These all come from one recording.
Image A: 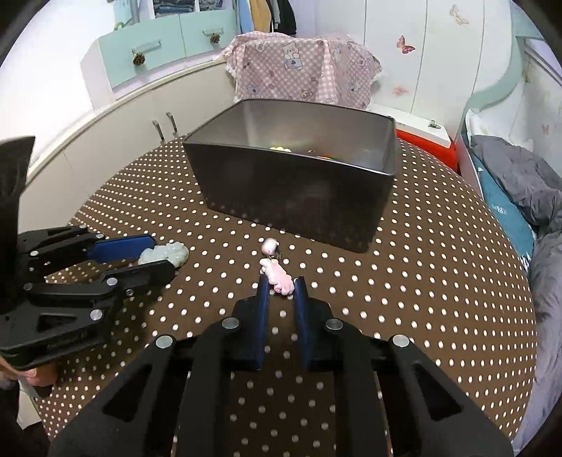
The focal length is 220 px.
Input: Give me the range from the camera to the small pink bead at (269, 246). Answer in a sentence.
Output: As far as I can tell, the small pink bead at (269, 246) is 14.5 cm from the camera.
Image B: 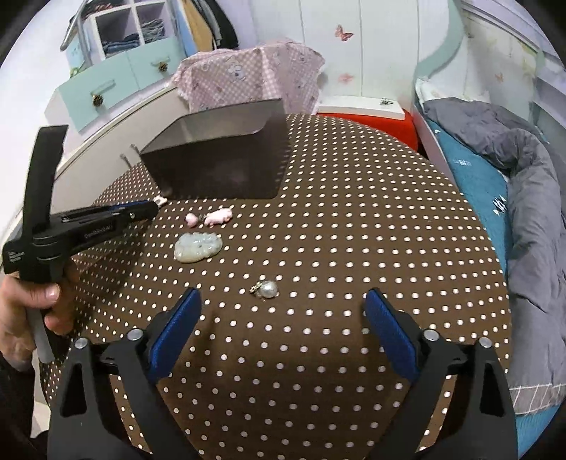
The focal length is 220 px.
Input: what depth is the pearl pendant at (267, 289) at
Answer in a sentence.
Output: In camera coordinates, the pearl pendant at (267, 289) has a depth of 13.6 cm.
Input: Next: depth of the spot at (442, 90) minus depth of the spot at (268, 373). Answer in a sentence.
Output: Measured from the camera, the spot at (442, 90) sits behind the spot at (268, 373) by 81.1 cm.
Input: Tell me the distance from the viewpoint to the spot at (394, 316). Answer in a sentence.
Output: The spot at (394, 316) lies at roughly 8.0 cm from the camera.
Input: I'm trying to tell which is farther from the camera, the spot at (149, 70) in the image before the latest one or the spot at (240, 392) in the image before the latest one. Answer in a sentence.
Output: Checking the spot at (149, 70) in the image before the latest one against the spot at (240, 392) in the image before the latest one, the farther from the camera turns out to be the spot at (149, 70) in the image before the latest one.
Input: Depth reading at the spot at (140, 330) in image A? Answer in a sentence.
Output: The distance from the camera to the spot at (140, 330) in image A is 11.5 cm.
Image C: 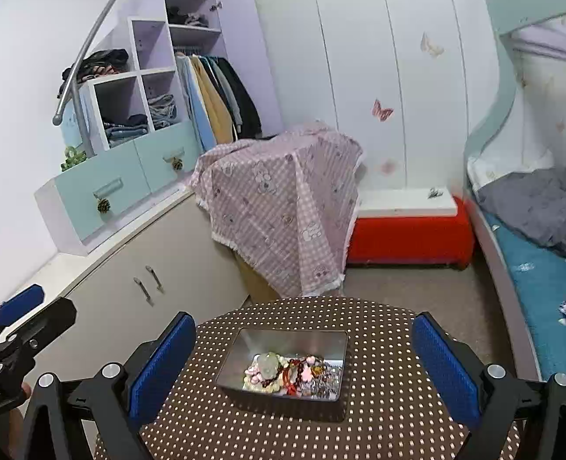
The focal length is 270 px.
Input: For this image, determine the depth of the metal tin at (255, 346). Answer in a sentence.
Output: From where the picture was taken, the metal tin at (255, 346) is about 35.0 cm away.
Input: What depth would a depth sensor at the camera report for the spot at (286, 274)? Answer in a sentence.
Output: Looking through the camera, the spot at (286, 274) is about 117.4 cm away.
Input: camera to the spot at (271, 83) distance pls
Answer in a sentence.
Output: The range from the camera to the spot at (271, 83) is 144.8 cm.
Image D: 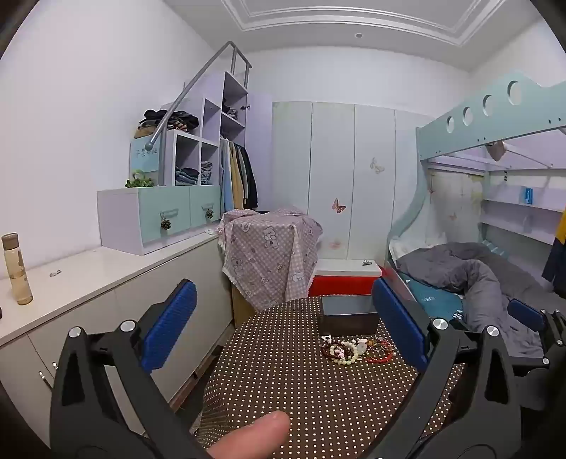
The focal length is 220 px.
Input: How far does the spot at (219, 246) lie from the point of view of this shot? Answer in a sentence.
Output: From where the picture was taken, the spot at (219, 246) is about 127.9 cm away.
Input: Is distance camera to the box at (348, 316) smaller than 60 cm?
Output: yes
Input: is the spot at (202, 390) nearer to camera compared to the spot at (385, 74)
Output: yes
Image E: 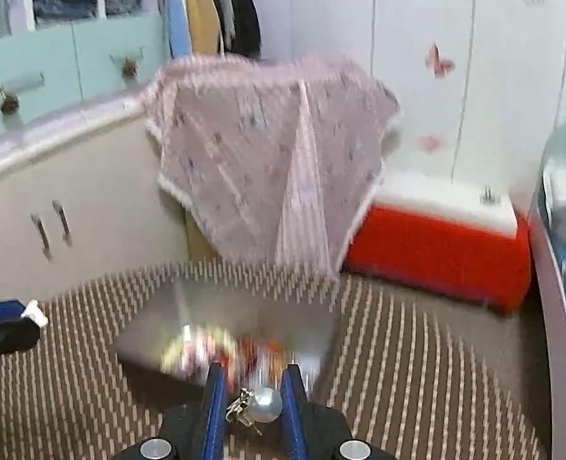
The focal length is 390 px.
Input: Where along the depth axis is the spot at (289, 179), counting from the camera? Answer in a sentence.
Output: From where the picture was taken, the spot at (289, 179) is about 98.1 cm away.
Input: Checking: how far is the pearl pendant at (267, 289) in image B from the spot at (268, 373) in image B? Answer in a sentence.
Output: The segment joining the pearl pendant at (267, 289) in image B and the spot at (268, 373) in image B has a length of 5.3 cm.
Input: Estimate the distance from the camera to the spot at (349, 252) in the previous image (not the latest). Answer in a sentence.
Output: Looking through the camera, the spot at (349, 252) in the previous image (not the latest) is about 193.9 cm away.
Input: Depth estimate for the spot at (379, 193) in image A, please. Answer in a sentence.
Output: The camera is separated from the spot at (379, 193) in image A by 10.4 cm.
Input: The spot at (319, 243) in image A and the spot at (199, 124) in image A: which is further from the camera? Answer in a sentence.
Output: Given the spot at (319, 243) in image A and the spot at (199, 124) in image A, the farther one from the lens is the spot at (199, 124) in image A.
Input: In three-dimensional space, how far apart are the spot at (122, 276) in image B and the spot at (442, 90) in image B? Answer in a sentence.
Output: The distance separating the spot at (122, 276) in image B and the spot at (442, 90) in image B is roughly 171.4 cm.
